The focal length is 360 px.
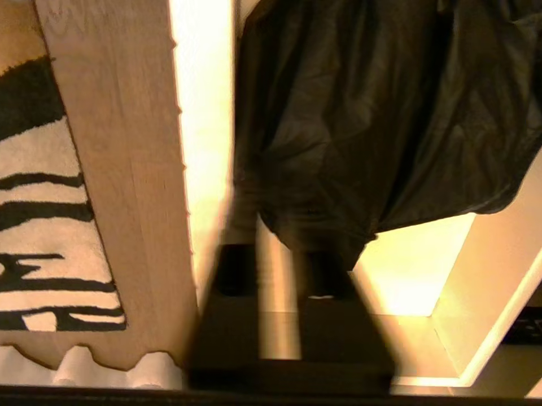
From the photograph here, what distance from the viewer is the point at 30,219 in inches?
23.64

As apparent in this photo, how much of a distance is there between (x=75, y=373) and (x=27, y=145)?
20.53 inches

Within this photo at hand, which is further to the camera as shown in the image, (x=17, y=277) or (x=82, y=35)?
(x=17, y=277)

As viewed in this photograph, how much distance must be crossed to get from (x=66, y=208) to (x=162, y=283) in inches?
9.20

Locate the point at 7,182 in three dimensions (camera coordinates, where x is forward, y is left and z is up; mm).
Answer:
(559, 432, 34)

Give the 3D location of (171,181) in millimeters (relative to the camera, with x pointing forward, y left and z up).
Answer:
(591, 165, 35)

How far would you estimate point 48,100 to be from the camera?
19.52 inches

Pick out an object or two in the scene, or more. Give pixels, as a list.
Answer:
- umbrella fabric (372,112)

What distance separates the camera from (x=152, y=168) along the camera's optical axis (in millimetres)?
575

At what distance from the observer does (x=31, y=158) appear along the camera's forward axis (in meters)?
0.54

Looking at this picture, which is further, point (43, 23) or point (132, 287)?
point (132, 287)

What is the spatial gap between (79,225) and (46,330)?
318 mm

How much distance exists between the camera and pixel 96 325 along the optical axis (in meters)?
0.76

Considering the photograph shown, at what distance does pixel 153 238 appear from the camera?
64.9 cm

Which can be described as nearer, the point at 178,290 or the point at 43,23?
the point at 43,23

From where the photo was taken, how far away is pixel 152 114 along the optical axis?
52.5 cm

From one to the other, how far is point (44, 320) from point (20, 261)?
0.17m

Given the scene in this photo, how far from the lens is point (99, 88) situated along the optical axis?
497 mm
